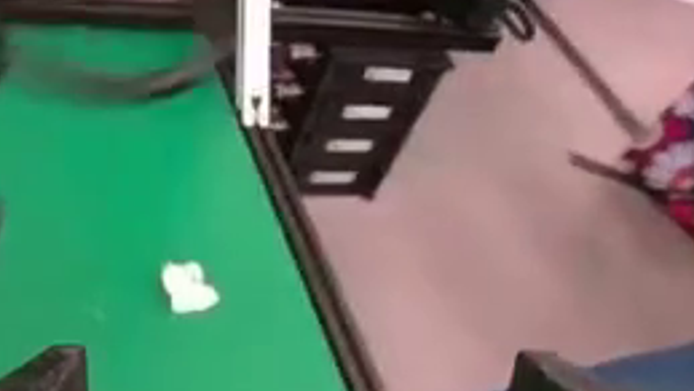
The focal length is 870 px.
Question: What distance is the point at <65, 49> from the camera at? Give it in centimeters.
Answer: 61.3 cm

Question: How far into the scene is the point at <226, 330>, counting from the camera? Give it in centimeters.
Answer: 49.2 cm

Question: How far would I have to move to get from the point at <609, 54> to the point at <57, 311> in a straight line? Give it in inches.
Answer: 102.5 in

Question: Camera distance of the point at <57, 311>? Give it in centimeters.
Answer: 45.5 cm

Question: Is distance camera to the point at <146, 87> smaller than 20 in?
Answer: No

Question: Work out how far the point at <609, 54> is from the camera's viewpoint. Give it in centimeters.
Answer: 283.5 cm

